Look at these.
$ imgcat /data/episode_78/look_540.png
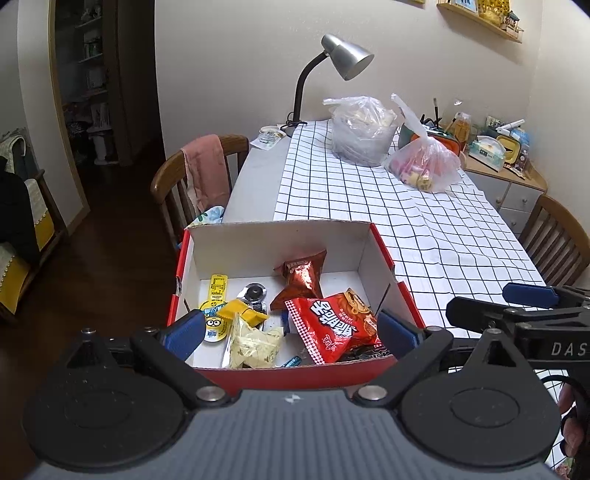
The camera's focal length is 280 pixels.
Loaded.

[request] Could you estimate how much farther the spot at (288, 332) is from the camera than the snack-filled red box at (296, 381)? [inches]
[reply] 4.5 inches.
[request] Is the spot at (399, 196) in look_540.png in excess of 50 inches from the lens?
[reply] No.
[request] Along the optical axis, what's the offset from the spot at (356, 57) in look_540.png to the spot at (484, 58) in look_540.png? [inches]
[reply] 4.9 inches.
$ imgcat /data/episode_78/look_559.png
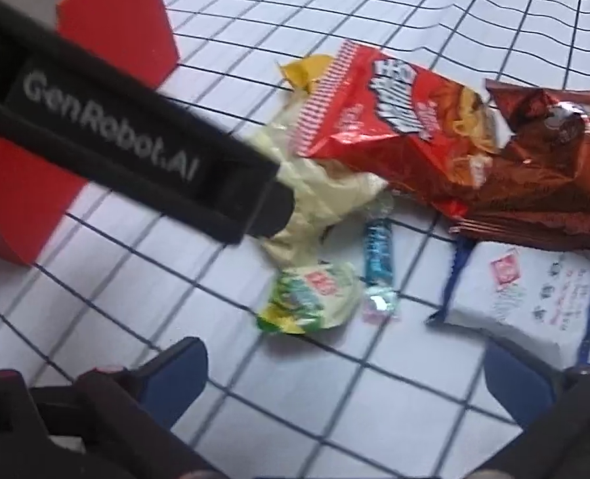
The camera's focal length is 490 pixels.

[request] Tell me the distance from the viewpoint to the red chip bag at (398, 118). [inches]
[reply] 8.7 inches.
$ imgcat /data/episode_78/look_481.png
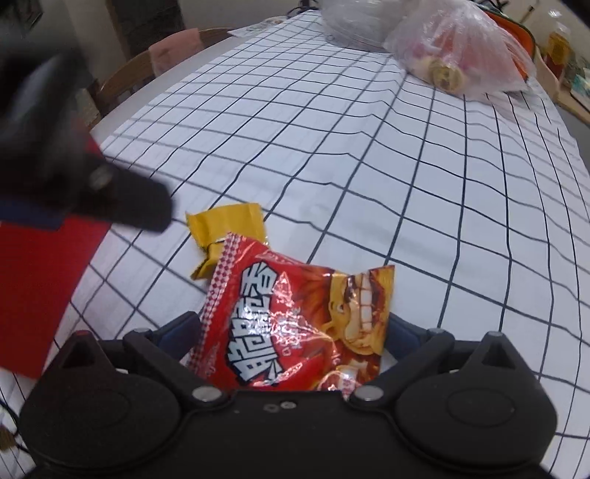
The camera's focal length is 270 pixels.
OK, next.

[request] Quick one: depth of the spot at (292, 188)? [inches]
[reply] 8.5 inches.
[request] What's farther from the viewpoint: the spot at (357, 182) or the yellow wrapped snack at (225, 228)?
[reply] The spot at (357, 182).
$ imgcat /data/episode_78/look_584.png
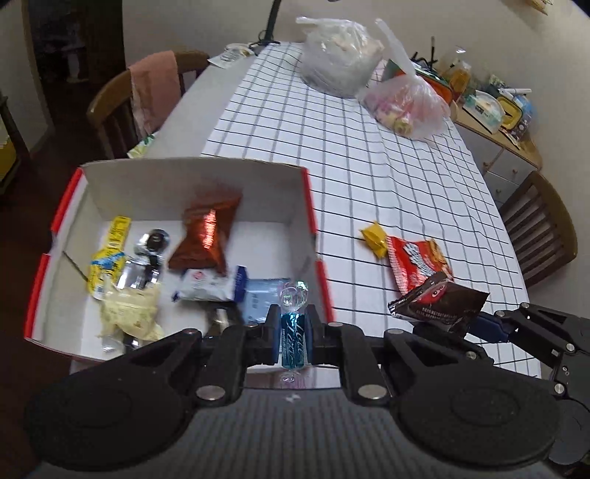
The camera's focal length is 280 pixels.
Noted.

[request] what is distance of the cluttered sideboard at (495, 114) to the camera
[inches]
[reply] 29.2 inches.
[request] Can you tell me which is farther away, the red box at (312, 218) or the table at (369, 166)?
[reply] The table.
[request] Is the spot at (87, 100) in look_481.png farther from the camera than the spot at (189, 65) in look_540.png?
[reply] Yes.
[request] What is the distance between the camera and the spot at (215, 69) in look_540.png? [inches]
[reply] 37.5 inches.
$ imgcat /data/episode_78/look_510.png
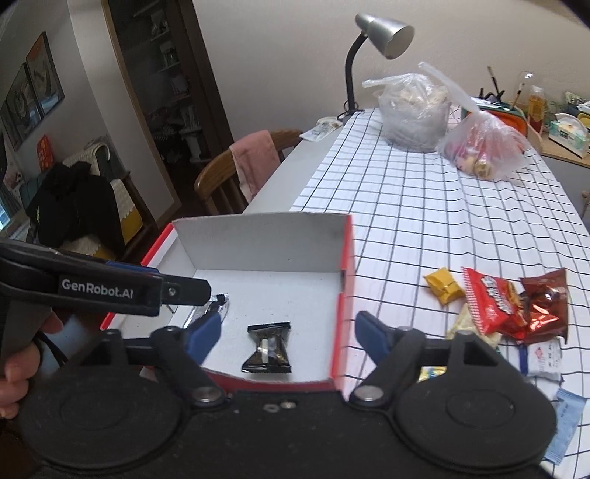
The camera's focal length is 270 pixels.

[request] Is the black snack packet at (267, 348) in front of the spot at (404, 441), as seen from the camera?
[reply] No.
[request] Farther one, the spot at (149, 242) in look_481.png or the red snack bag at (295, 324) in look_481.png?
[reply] The spot at (149, 242) in look_481.png.
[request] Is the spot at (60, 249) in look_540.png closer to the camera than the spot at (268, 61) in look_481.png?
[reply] No.
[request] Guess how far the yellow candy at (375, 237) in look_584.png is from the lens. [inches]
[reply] 15.3 inches.
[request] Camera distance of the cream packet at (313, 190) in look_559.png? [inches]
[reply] 8.5 inches.
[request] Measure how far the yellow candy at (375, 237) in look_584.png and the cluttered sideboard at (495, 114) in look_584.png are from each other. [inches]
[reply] 34.6 inches.
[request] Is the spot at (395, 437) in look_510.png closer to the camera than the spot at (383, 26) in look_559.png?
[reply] Yes.
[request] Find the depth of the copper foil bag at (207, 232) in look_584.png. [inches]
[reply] 11.6 inches.
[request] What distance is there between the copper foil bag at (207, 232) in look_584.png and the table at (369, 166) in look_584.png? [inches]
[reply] 14.0 inches.
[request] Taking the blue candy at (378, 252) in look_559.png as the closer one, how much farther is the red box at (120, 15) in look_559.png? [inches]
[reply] 2.3 inches.
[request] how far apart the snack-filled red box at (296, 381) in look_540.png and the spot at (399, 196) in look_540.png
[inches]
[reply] 23.1 inches.
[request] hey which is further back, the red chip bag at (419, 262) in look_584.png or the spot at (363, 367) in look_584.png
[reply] The red chip bag at (419, 262) in look_584.png.
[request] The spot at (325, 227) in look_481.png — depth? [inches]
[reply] 7.6 inches.
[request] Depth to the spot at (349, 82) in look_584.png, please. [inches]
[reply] 24.4 inches.
